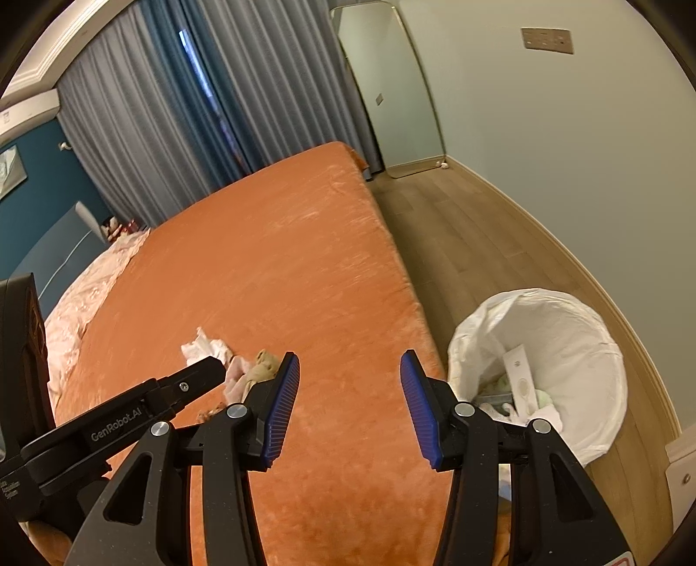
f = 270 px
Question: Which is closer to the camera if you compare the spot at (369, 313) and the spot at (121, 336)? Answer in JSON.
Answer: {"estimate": "spot at (369, 313)"}

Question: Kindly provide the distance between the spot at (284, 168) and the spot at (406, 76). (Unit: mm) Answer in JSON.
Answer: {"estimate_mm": 1233}

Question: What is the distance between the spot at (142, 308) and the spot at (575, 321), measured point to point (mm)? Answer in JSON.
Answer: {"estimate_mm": 1156}

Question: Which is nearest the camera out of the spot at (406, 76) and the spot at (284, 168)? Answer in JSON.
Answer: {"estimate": "spot at (284, 168)"}

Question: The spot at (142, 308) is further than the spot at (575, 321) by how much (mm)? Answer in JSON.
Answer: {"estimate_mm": 463}

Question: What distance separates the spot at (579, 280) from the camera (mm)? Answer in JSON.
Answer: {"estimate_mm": 815}

